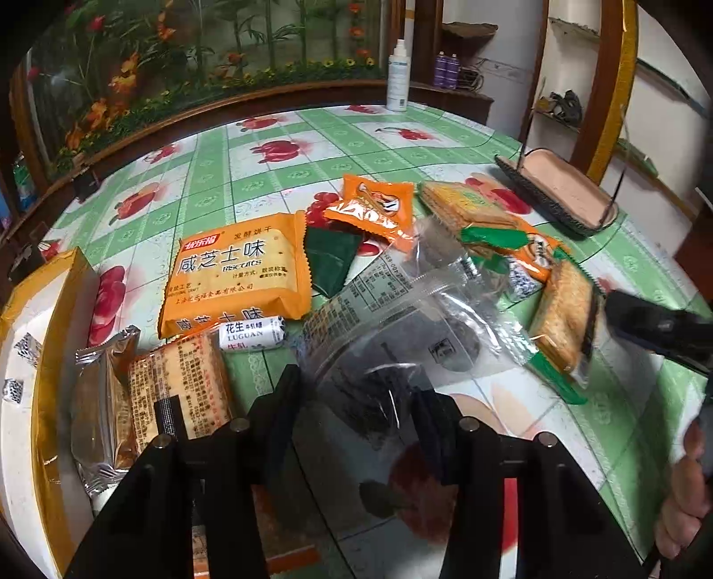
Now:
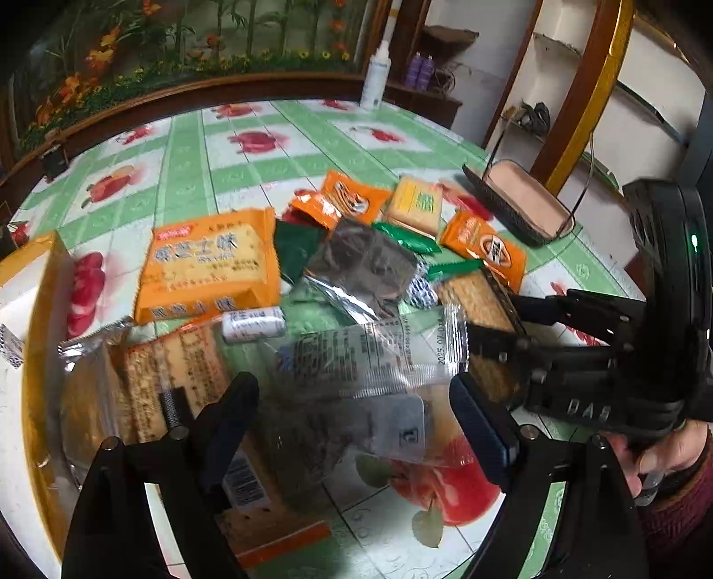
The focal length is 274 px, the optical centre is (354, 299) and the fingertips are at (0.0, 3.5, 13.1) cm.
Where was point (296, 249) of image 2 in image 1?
[329, 256]
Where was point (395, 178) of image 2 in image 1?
[423, 175]
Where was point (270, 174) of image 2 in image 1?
[291, 180]
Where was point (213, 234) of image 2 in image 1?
[239, 242]
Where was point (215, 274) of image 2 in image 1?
[241, 282]
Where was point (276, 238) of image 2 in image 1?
[307, 243]
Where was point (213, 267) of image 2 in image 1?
[239, 275]
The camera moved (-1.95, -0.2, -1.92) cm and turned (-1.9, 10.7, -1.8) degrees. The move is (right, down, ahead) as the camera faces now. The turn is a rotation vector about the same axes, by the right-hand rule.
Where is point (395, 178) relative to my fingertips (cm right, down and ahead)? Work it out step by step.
Same point in image 1: (423, 175)
Lens distortion: too large to triangulate
Estimated depth ~ 29.6 cm
Right of the camera ~ 4.8 cm
Down from the camera ~ -14.2 cm
Offset = (right, down, depth) - fingertips = (4.8, -14.2, 29.6) - (0.0, 3.5, 13.1) = (4.8, -17.7, 16.5) cm
Between the fingers? no
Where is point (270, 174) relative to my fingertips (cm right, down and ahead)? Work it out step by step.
Same point in image 1: (291, 180)
Lens distortion: too large to triangulate
Estimated depth ~ 25.5 cm
Right of the camera ~ -8.8 cm
Down from the camera ~ -13.0 cm
Offset = (right, down, depth) - fingertips = (-8.8, -13.0, 25.5) - (0.0, 3.5, 13.1) = (-8.8, -16.5, 12.4) cm
Between the fingers? no
